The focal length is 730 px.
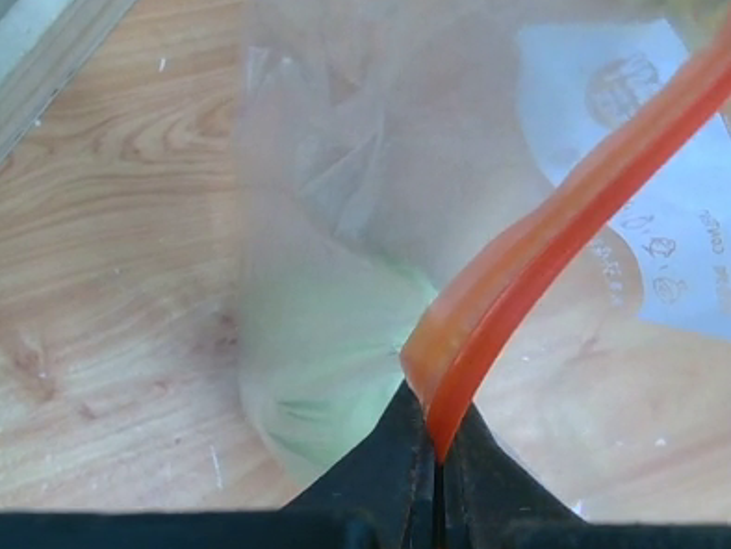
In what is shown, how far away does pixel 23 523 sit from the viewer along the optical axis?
0.118 ft

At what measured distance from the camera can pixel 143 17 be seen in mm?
371

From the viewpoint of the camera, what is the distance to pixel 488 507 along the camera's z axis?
8.1 cm

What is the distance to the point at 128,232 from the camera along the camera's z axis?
36.5cm

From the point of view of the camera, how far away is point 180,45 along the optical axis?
1.222 ft

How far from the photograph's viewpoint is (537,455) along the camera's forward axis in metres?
0.388

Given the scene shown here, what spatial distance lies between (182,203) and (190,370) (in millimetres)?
82

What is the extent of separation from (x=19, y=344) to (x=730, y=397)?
382 mm

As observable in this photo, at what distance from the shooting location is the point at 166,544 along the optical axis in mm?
35

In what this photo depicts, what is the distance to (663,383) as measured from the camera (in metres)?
0.400

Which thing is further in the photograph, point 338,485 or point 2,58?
point 2,58

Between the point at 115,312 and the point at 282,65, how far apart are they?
0.486ft

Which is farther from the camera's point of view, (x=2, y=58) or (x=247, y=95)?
(x=247, y=95)

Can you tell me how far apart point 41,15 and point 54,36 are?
0.012m

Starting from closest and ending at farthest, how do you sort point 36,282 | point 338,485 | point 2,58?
point 338,485
point 2,58
point 36,282

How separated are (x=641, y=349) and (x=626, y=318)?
2.0 centimetres

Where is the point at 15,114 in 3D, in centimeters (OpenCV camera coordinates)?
(-15.4, -7.1, 34.0)

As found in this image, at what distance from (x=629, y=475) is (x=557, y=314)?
10.2 centimetres

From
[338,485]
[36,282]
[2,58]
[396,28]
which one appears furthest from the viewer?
[396,28]

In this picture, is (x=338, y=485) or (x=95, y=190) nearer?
(x=338, y=485)

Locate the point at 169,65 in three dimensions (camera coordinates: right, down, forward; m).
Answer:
(-0.095, -0.102, 0.371)

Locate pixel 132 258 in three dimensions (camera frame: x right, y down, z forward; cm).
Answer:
(-11.2, -0.7, 36.5)

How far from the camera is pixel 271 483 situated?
0.368 metres
